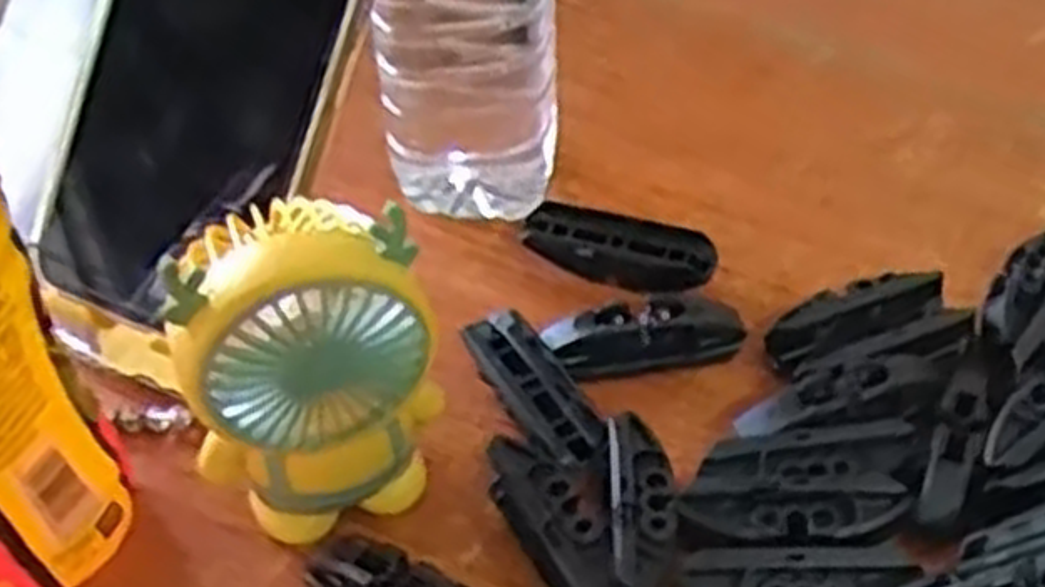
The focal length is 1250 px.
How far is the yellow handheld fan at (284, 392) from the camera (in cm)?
35.4
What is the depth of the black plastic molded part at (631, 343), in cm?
43.7
